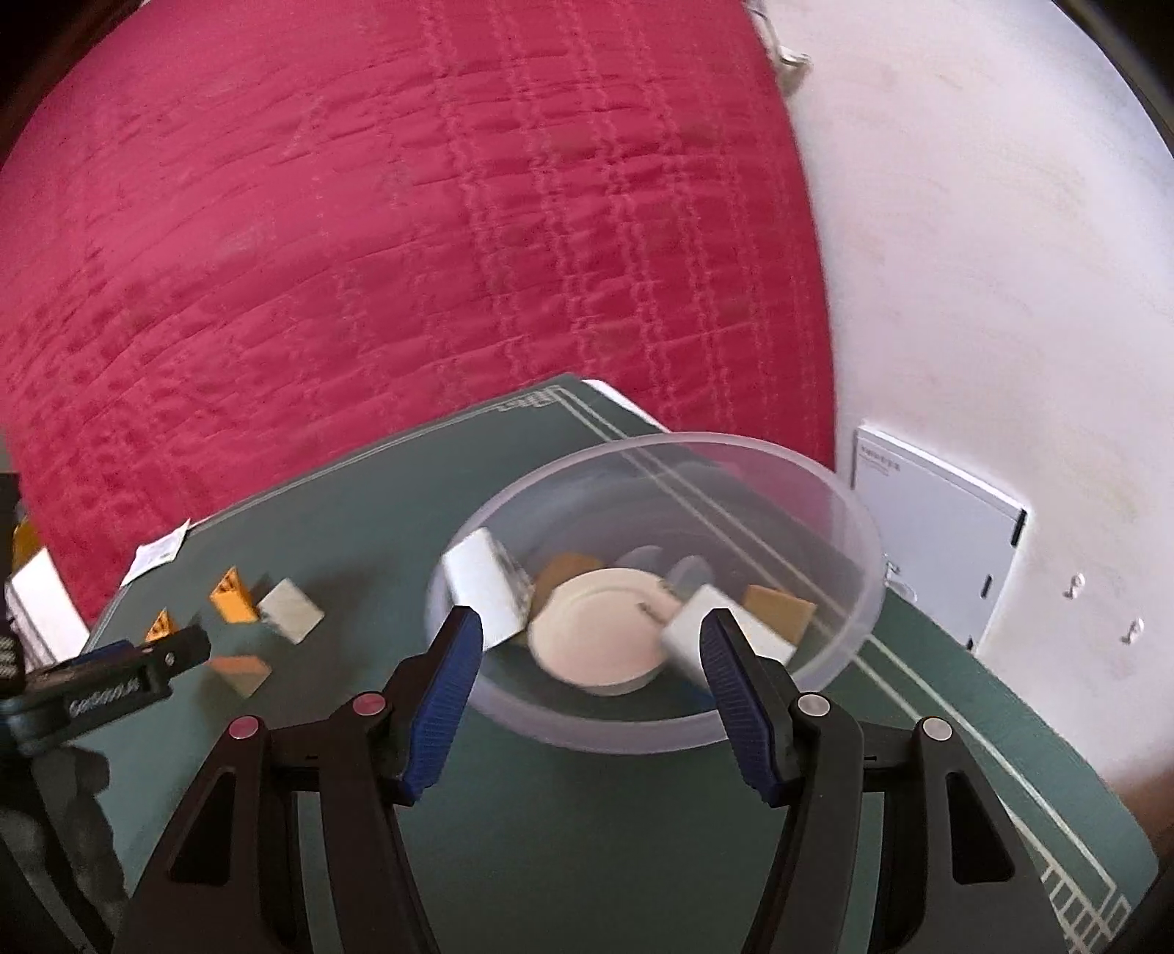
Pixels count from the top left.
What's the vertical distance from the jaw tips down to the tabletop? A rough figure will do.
The drop is 3 inches.
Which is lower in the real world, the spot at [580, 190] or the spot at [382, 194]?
It's the spot at [580, 190].
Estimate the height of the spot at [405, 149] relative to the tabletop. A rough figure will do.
Its height is 15 inches.
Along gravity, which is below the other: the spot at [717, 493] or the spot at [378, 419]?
The spot at [717, 493] is lower.
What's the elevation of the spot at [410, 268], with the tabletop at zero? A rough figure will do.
Its height is 8 inches.
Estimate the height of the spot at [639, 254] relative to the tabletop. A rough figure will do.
Its height is 6 inches.
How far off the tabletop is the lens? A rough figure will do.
The camera is at 7 inches.
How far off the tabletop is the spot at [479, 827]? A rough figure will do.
Its height is 0 inches.
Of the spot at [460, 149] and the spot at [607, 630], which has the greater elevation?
It's the spot at [460, 149].
